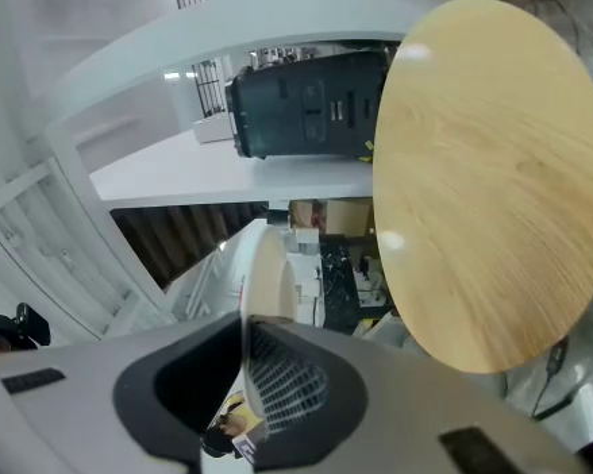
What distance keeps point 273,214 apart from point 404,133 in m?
2.044

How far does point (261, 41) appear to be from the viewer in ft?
1.754

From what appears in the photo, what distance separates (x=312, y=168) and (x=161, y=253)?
2002 mm

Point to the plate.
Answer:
(264, 269)

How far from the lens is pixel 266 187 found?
1.202m

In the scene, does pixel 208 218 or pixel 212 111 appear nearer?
pixel 208 218

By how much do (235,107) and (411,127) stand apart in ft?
3.091

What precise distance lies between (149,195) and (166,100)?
545.5cm

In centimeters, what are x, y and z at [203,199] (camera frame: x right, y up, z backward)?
(-61.0, 24.7, -123.4)

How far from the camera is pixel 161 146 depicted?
2.329m

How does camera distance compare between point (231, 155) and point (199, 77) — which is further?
point (199, 77)

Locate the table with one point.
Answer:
(500, 182)

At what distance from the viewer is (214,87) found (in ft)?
14.936

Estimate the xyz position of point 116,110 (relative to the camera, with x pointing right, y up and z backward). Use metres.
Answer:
(-4.310, 3.138, -3.182)

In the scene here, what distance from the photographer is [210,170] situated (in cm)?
145.8

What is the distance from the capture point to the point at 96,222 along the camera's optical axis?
117.2 cm

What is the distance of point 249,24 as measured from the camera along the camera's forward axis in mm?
479

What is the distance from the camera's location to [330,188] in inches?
46.95

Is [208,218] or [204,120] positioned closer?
[204,120]
